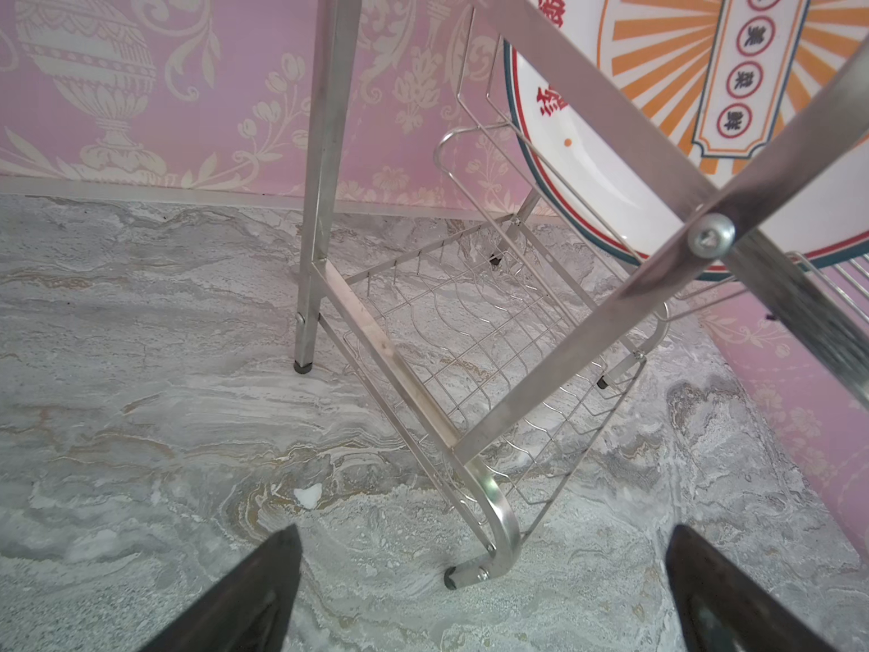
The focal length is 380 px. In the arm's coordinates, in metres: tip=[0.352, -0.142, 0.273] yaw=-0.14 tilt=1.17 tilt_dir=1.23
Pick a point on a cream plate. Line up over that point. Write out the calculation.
Cream plate: at (725, 66)
Going straight down, the gripper lands at: (334, 611)
Offset right in the picture ~ 0.072 m
Offset up in the picture ~ 0.160 m
Picture right, in the arm's axes = (cos(yaw), sin(yaw)) = (cos(-0.14), sin(-0.14)) = (0.990, -0.140)
Picture up, in the arm's axes = (-sin(yaw), cos(yaw)) = (0.140, 0.990)
Move = offset right * picture right + offset up * picture up = 0.072 * (0.990, -0.140) + 0.160 * (0.140, 0.990) = (0.094, 0.148) m
Goal = tip + move = (0.352, -0.142) + (0.094, 0.148) = (0.446, 0.006) m
Length of the move = sqrt(0.094**2 + 0.148**2) = 0.175 m
Lined up before moving (within 0.02 m)? 0.175 >= 0.02, so no
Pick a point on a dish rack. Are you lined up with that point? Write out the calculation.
Dish rack: at (497, 340)
Going straight down, the gripper lands at: (334, 611)
Offset right in the picture ~ 0.139 m
Offset up in the picture ~ 0.276 m
Picture right, in the arm's axes = (cos(yaw), sin(yaw)) = (cos(-0.14), sin(-0.14)) = (0.990, -0.140)
Picture up, in the arm's axes = (-sin(yaw), cos(yaw)) = (0.140, 0.990)
Move = offset right * picture right + offset up * picture up = 0.139 * (0.990, -0.140) + 0.276 * (0.140, 0.990) = (0.176, 0.254) m
Goal = tip + move = (0.352, -0.142) + (0.176, 0.254) = (0.528, 0.112) m
Length of the move = sqrt(0.176**2 + 0.254**2) = 0.309 m
Lined up (within 0.02 m)? 0.309 >= 0.02, so no
